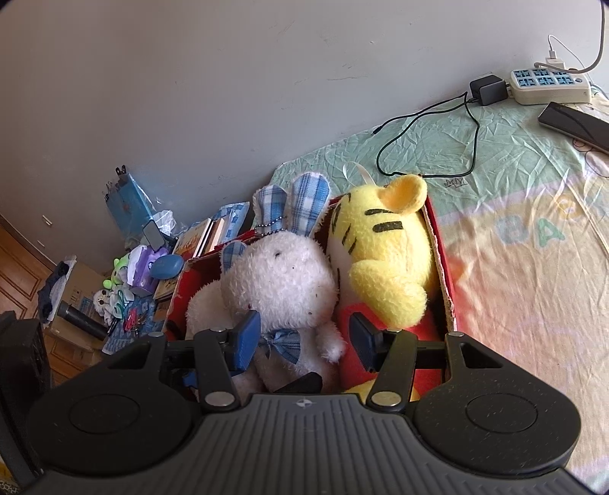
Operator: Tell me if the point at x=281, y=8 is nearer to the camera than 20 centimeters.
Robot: No
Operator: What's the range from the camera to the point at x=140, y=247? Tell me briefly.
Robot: The camera depth at the point at x=140, y=247 is 75.0 centimeters.
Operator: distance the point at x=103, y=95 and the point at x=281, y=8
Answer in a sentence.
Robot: The estimated distance from the point at x=281, y=8 to the point at x=103, y=95 is 52.5 centimeters.
